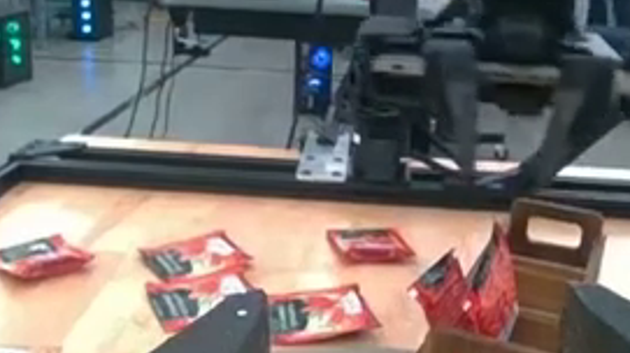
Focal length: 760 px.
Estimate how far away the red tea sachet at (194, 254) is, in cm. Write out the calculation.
Physical span ~ 7.7 cm
Edges: (146, 262), (240, 248)
Apparent span = sqrt((240 - 146)**2 + (262 - 248)**2) = 95 px
Depth = focal length * physical span / apparent span = 760 * 7.7 / 95 = 61.6 cm
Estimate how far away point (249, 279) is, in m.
0.58
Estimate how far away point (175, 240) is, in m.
0.65
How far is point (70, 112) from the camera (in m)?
4.15
